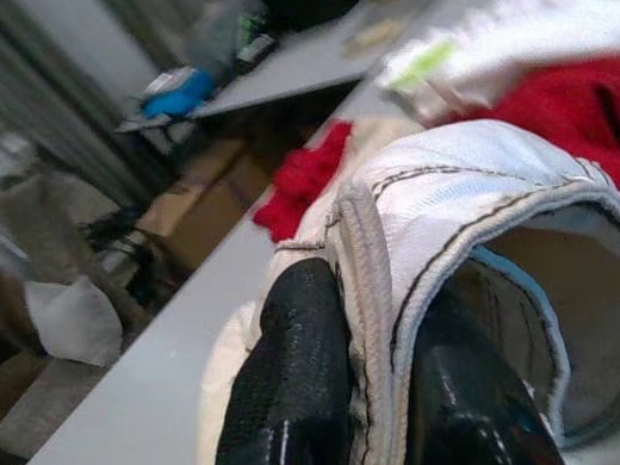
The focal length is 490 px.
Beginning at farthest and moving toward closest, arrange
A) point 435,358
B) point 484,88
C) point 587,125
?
1. point 484,88
2. point 587,125
3. point 435,358

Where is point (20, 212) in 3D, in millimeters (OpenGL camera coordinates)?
(-702, 46, -1178)

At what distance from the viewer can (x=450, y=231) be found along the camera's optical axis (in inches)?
2.70

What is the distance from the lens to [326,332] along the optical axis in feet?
0.20

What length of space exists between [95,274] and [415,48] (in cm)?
94.2

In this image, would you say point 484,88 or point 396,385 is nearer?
point 396,385

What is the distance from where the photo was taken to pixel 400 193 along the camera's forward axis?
0.274 feet

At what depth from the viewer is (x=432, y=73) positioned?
529mm

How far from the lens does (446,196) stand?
7.6 centimetres

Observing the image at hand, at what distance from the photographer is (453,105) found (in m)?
0.50

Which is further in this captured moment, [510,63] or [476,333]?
[510,63]

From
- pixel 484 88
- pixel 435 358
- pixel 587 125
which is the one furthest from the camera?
pixel 484 88

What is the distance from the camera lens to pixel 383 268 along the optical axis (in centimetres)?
6.5

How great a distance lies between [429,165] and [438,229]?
0.123 ft

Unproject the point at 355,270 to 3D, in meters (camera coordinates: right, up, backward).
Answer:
(0.006, -0.005, -0.067)

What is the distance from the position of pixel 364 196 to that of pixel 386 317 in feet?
0.06

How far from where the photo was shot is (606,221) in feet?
0.28

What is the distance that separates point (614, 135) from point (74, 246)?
1185 mm

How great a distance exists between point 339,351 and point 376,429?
1.1cm

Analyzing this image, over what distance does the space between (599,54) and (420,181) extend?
0.41 m

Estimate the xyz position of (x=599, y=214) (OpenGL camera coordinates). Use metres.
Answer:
(0.050, 0.003, -0.083)

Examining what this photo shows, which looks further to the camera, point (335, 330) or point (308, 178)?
point (308, 178)

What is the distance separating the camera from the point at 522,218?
71 millimetres
